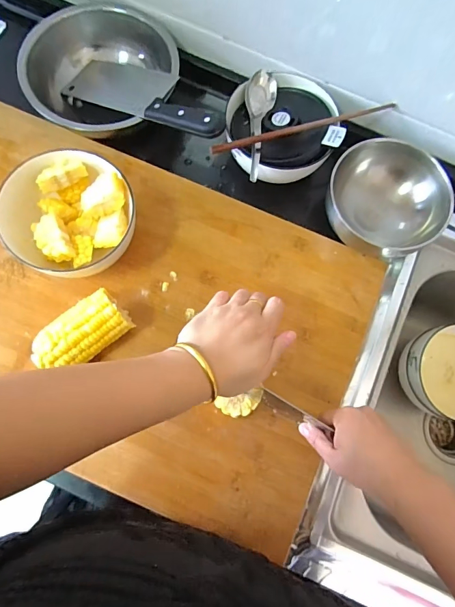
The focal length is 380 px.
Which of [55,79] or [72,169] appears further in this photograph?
[55,79]

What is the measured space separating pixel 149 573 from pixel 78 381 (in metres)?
0.144

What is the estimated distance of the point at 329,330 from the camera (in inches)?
18.84

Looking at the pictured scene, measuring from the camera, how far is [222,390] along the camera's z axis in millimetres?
328

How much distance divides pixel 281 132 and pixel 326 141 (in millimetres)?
57

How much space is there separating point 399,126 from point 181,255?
13.43 inches

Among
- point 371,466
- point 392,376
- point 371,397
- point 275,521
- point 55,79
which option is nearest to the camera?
point 371,466

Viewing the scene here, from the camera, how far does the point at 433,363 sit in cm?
62.3

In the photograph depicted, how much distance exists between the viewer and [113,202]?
440 millimetres

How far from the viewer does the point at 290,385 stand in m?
0.461

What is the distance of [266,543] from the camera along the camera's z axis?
41.4 centimetres

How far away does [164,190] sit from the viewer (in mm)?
520

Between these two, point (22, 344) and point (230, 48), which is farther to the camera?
point (230, 48)

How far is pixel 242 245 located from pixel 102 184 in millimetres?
186

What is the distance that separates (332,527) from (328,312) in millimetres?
249

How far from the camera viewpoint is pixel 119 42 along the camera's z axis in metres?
0.536

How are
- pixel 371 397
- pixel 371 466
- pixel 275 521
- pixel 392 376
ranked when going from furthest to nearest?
pixel 392 376 → pixel 371 397 → pixel 275 521 → pixel 371 466

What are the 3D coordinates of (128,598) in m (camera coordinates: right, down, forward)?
(-0.036, 0.108, 0.140)

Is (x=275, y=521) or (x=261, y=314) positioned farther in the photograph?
(x=275, y=521)

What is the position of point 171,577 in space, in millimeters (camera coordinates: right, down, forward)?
(-22, 109, 152)

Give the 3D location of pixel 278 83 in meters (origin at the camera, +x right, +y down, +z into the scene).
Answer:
(0.068, -0.294, 0.514)

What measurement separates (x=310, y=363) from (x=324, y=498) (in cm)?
15.4

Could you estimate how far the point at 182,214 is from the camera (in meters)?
0.512
